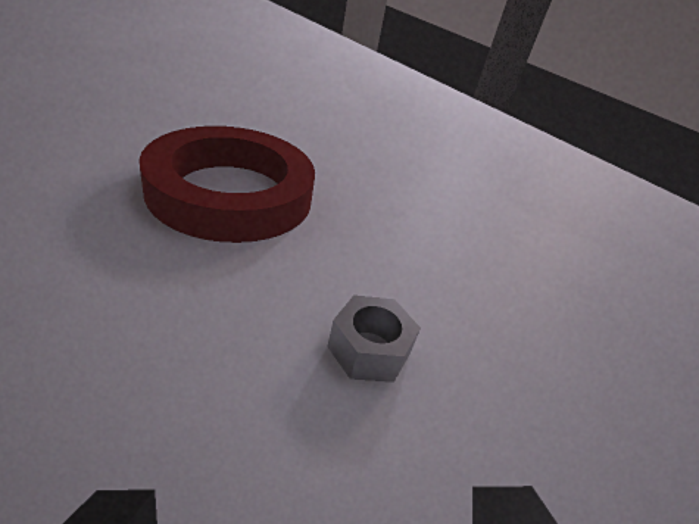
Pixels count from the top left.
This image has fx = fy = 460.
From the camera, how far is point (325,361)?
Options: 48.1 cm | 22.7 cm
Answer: 22.7 cm
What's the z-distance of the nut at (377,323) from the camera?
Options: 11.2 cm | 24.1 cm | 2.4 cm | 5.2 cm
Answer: 24.1 cm
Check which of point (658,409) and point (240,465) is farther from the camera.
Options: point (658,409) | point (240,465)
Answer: point (658,409)
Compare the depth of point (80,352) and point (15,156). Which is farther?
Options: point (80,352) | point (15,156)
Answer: point (15,156)
